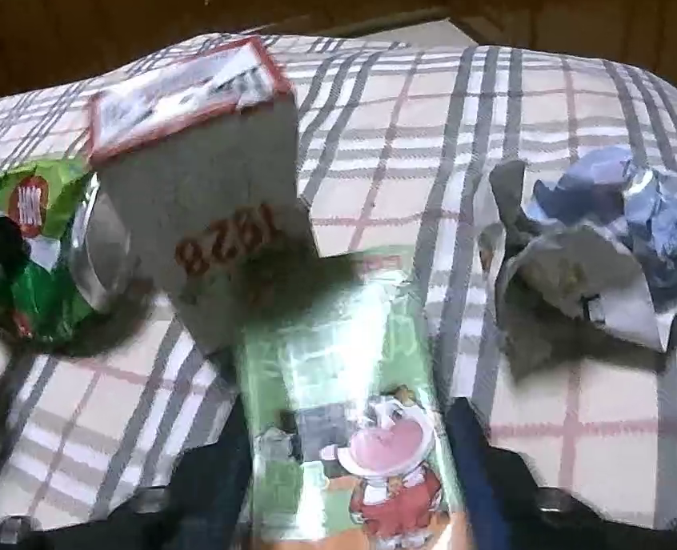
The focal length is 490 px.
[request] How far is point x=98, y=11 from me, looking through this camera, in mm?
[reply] around 1096mm
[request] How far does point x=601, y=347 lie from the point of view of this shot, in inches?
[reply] around 5in
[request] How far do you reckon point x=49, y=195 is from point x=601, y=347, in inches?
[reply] around 7in
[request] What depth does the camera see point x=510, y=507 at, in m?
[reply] around 0.07m
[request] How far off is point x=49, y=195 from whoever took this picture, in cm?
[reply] around 15cm
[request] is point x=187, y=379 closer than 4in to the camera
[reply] no
